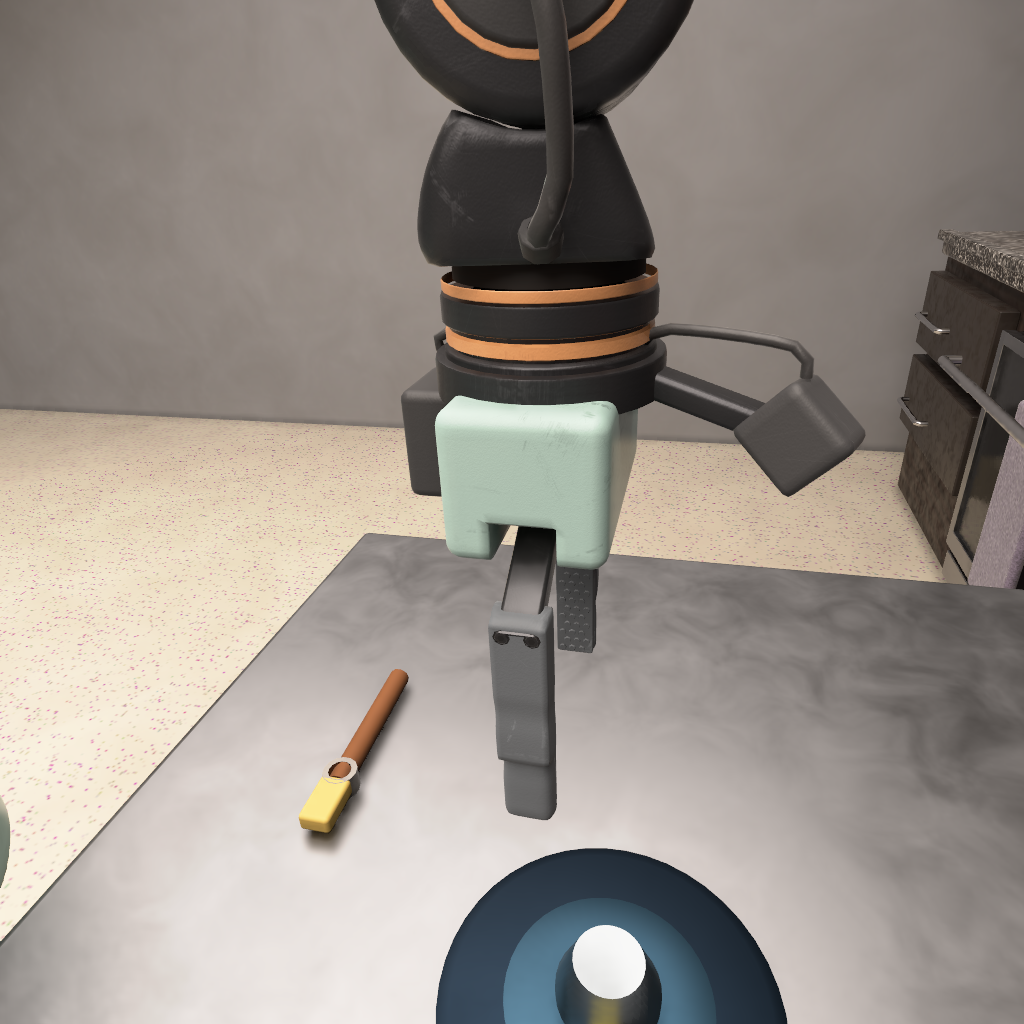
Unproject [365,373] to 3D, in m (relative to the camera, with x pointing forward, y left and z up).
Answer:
(3.480, 0.720, 0.681)

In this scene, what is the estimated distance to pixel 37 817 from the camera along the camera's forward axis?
1501 mm

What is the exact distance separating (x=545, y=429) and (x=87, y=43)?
400.7 cm

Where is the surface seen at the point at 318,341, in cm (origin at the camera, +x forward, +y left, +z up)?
(346.5, 94.7, 83.5)

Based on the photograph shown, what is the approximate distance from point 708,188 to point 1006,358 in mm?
1423

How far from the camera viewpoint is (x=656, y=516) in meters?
2.597

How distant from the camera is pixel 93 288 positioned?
364.5 centimetres

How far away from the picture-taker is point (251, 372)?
363.8 cm

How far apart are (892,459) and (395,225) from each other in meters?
2.353

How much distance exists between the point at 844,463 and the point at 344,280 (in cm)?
235.8

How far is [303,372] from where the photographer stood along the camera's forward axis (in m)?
3.563

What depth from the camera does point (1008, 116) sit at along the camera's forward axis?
2.433 meters

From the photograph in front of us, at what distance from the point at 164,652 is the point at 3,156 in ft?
9.728

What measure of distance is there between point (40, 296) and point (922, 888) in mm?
4524

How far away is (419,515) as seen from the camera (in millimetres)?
2689

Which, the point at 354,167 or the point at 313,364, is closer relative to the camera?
the point at 354,167

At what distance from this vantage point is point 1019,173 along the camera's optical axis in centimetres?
249.6

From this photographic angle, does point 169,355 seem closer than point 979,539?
No

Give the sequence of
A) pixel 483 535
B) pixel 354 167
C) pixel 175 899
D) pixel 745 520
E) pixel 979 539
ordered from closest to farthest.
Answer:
1. pixel 483 535
2. pixel 175 899
3. pixel 979 539
4. pixel 745 520
5. pixel 354 167

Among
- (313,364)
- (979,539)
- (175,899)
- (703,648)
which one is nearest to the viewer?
(175,899)

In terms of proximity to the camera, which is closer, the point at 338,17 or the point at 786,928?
the point at 786,928

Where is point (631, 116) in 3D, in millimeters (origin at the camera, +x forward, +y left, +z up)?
(2710, -457, 1514)

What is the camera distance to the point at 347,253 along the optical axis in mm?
3229
